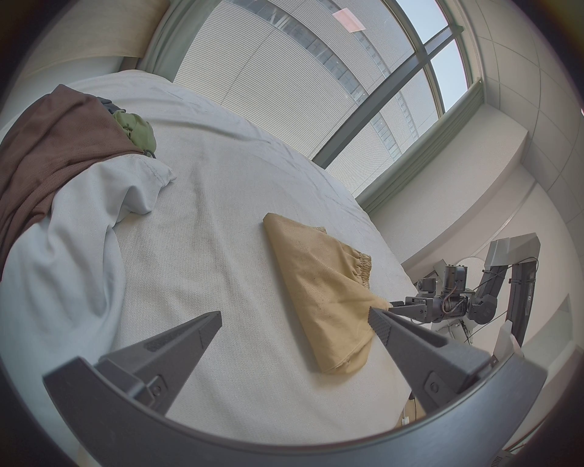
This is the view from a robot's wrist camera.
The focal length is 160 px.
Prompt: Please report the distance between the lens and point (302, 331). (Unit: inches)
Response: 7.7

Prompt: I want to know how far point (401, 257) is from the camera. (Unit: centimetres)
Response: 168.9

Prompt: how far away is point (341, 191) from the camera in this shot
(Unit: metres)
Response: 1.153

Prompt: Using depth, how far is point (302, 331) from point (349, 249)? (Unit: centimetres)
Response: 22.7

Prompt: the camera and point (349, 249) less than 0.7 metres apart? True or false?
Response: True

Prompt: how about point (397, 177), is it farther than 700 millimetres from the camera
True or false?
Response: True

